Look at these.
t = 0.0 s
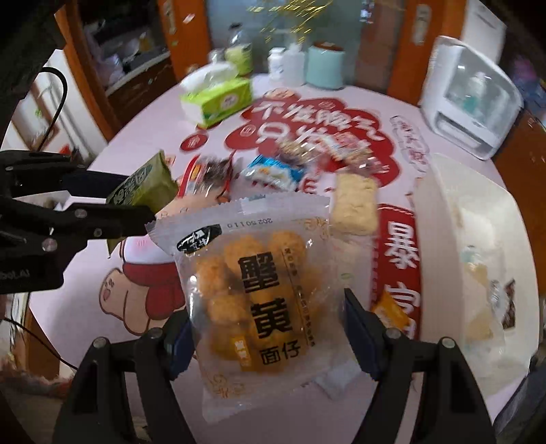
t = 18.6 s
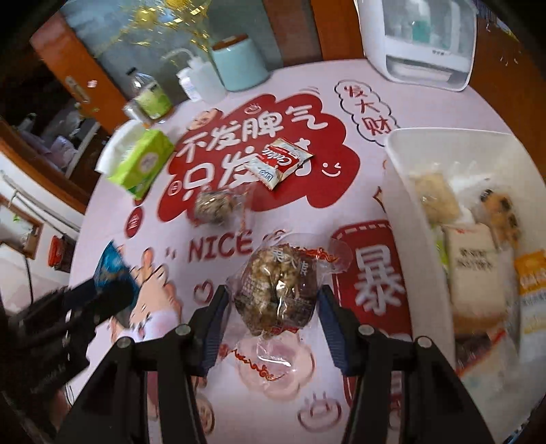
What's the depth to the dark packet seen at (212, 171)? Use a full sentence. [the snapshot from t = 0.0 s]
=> Seen from the camera, the dark packet seen at (212, 171) lies at a depth of 285mm.
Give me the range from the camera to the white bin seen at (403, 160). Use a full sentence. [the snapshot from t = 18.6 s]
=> The white bin seen at (403, 160) is at a depth of 174mm.
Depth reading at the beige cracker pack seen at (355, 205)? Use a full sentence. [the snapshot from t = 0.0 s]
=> The camera is separated from the beige cracker pack seen at (355, 205) by 239mm.
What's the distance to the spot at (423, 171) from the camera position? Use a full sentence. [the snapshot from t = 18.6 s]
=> The estimated depth of the spot at (423, 171) from the camera is 185mm.
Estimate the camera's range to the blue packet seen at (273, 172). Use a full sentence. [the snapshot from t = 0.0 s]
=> Looking through the camera, the blue packet seen at (273, 172) is about 277mm away.
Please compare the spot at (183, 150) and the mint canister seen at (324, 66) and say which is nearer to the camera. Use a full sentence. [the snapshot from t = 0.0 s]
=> Between the spot at (183, 150) and the mint canister seen at (324, 66), the lens is nearest to the spot at (183, 150).
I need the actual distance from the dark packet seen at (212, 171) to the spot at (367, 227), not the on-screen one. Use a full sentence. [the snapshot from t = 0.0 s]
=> The real-world distance between the dark packet seen at (212, 171) and the spot at (367, 227) is approximately 225mm.
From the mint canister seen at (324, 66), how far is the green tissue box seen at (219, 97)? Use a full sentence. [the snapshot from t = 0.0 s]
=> The Euclidean distance from the mint canister seen at (324, 66) to the green tissue box seen at (219, 97) measures 299mm.
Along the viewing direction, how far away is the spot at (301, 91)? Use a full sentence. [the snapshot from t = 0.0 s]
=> By my estimate, the spot at (301, 91) is 450mm from the camera.
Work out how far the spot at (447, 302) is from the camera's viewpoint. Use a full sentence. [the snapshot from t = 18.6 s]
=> The range from the camera to the spot at (447, 302) is 91mm.
